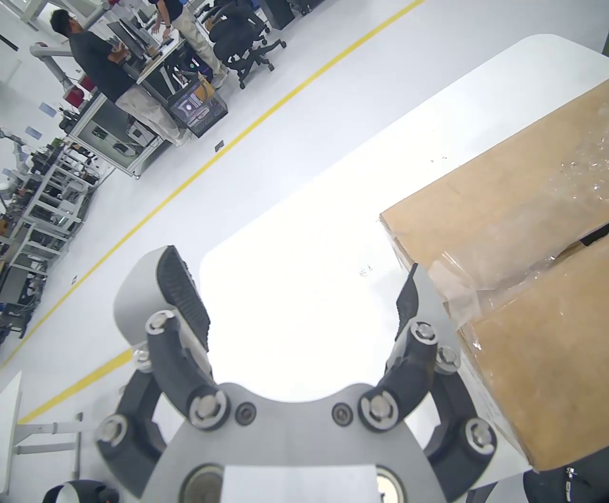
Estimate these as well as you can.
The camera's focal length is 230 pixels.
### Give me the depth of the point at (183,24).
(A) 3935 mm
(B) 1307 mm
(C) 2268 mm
C

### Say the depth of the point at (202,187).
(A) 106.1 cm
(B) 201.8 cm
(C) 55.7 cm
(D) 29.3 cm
B

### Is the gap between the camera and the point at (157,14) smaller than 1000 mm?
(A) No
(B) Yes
A

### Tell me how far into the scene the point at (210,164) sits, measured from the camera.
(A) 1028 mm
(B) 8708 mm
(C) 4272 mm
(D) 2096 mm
D

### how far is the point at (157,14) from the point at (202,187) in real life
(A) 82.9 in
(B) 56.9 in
A

